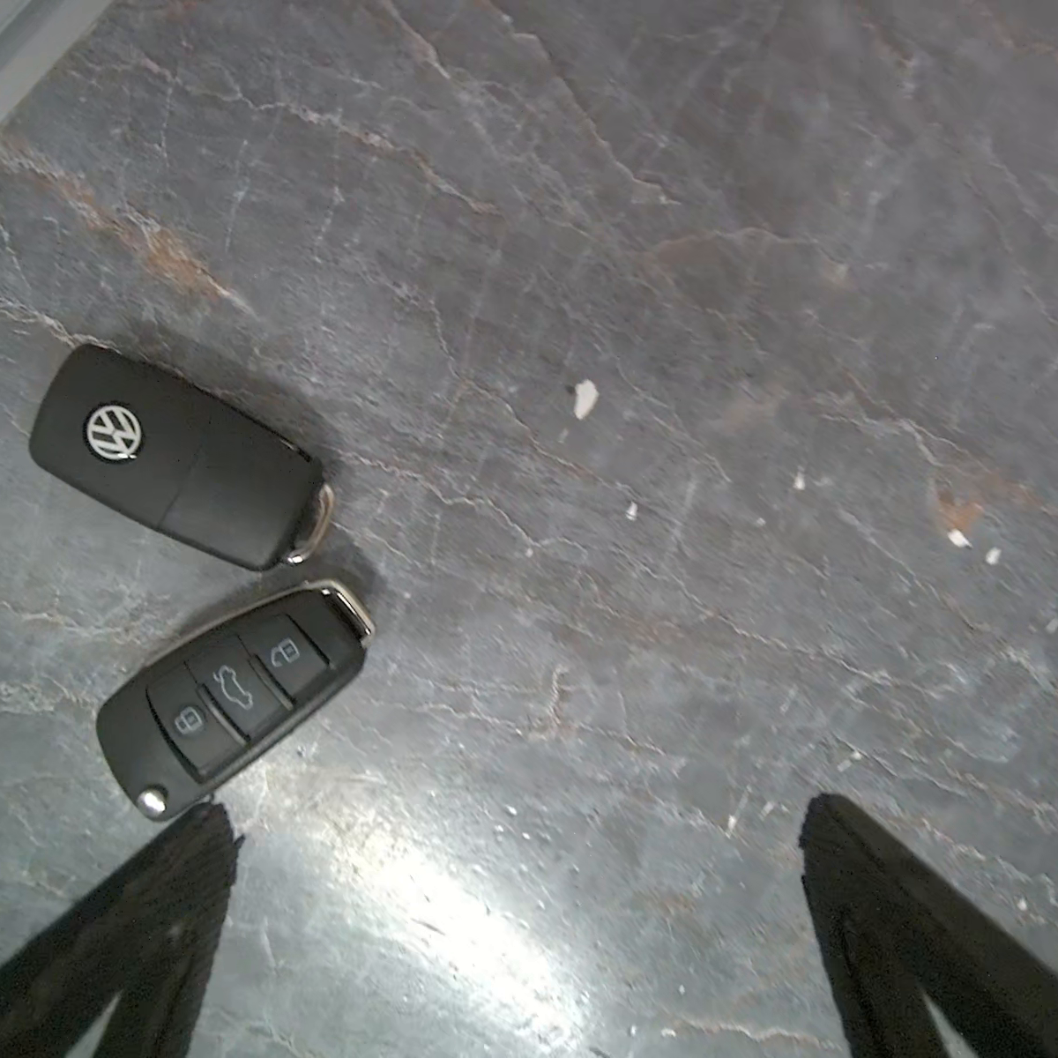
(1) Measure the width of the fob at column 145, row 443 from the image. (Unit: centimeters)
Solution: Somewhere near 3.3 cm.
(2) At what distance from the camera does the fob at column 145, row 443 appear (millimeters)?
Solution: 142 mm.
